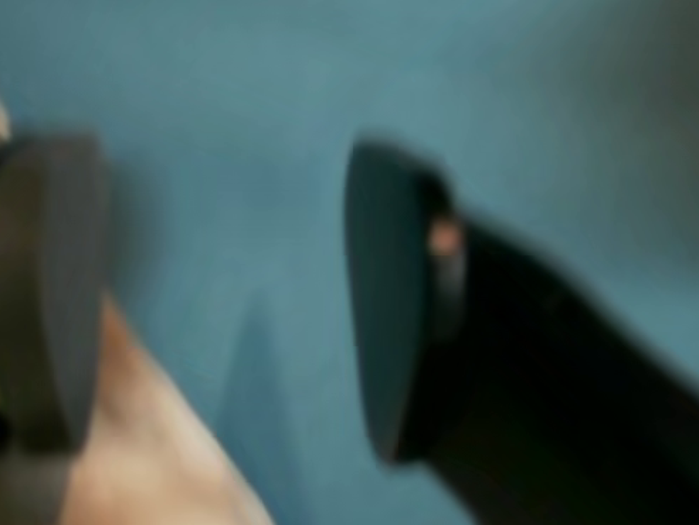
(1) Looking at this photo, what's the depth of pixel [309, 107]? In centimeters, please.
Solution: Depth: 15.6 centimeters.
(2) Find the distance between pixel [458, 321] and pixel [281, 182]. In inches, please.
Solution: My estimate is 3.1 inches.
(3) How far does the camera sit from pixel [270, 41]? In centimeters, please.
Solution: Depth: 15.3 centimeters.
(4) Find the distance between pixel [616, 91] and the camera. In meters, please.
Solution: The depth is 0.170 meters.
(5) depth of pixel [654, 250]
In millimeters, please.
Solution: Somewhere near 173 millimeters.
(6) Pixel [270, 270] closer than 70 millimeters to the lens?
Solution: no
